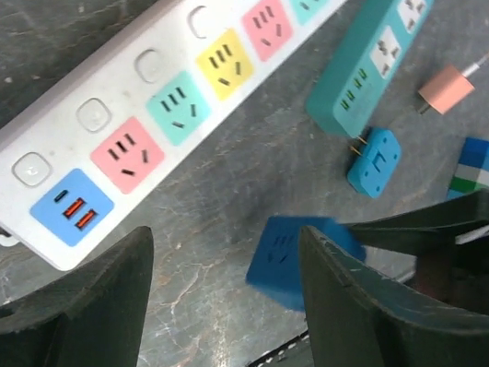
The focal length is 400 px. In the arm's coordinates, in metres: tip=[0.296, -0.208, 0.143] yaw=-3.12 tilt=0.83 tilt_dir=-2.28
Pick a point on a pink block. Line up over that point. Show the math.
Pink block: pixel (129, 154)
Where the gripper would land: (119, 173)
Offset right in the image ≈ 0.007 m
Offset up in the image ≈ 0.010 m
Image right, in the arm's axes = (cos(yaw), sin(yaw)) = (cos(-3.12), sin(-3.12)) = (-1.000, -0.022)
Image up, in the arm's axes = (-sin(yaw), cos(yaw)) = (0.022, -1.000)
Move = offset right * image right + offset up * image up = 0.007 * (-1.000, -0.022) + 0.010 * (0.022, -1.000) = (-0.007, -0.010) m
New position = tip + move = (0.296, -0.208) + (-0.007, -0.010) = (0.289, -0.218) m
Distance to move = sqrt((-0.007)^2 + (-0.010)^2) = 0.012 m
Lined up before moving (within 0.02 m)? 0.012 < 0.02, so yes
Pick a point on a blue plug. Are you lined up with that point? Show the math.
Blue plug: pixel (373, 168)
Where the gripper would land: (119, 173)
Offset right in the image ≈ 0.271 m
Offset up in the image ≈ -0.046 m
Image right, in the arm's axes = (cos(yaw), sin(yaw)) = (cos(-3.12), sin(-3.12)) = (-1.000, -0.022)
Image up, in the arm's axes = (-sin(yaw), cos(yaw)) = (0.022, -1.000)
Move = offset right * image right + offset up * image up = 0.271 * (-1.000, -0.022) + (-0.046) * (0.022, -1.000) = (-0.272, 0.040) m
New position = tip + move = (0.296, -0.208) + (-0.272, 0.040) = (0.024, -0.168) m
Distance to move = sqrt((-0.272)^2 + 0.040^2) = 0.275 m
Lined up (within 0.02 m)? 0.275 >= 0.02, so no
